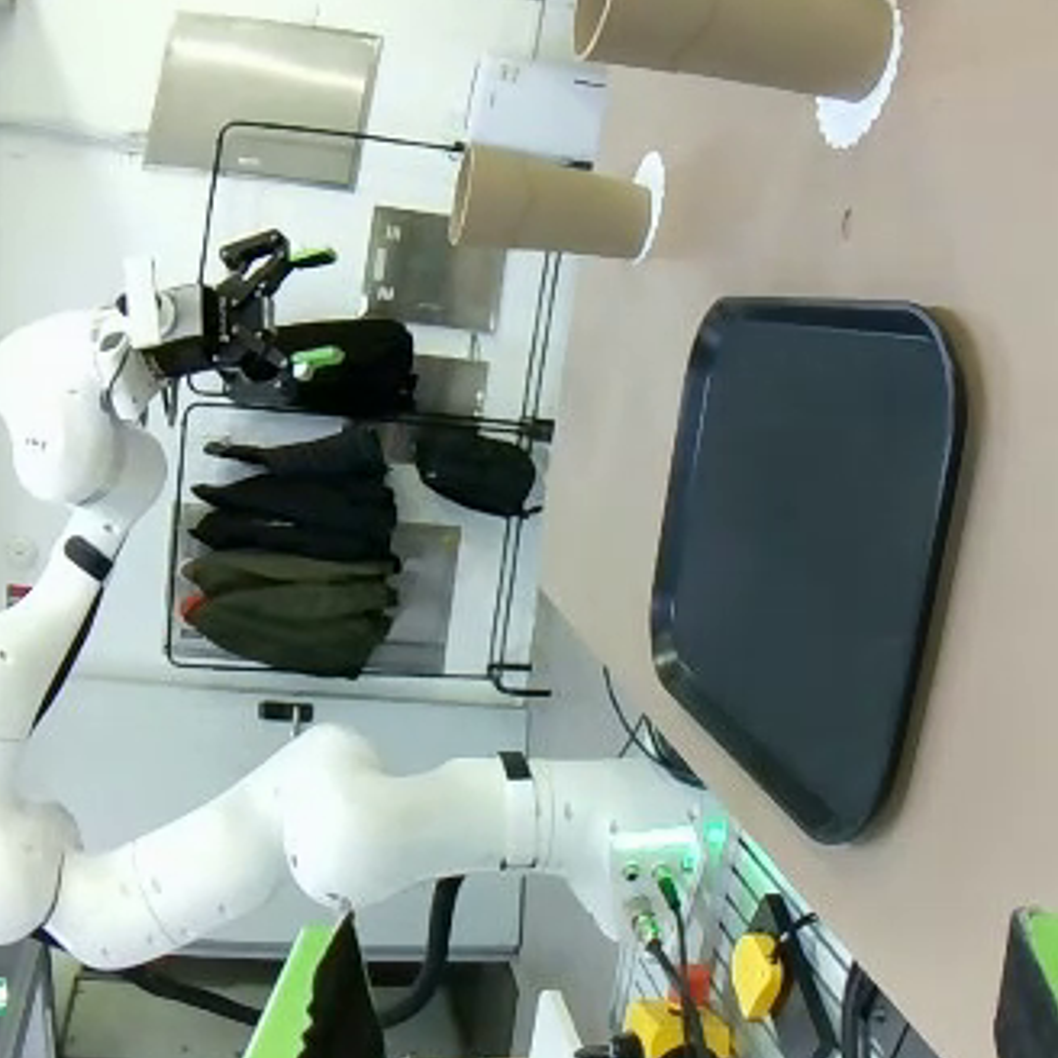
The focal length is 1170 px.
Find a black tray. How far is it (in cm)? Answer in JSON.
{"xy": [820, 437], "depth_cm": 62.4}
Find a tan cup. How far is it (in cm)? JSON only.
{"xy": [675, 1], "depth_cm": 52.3}
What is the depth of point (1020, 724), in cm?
44.5
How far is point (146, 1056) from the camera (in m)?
5.010
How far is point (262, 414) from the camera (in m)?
4.058
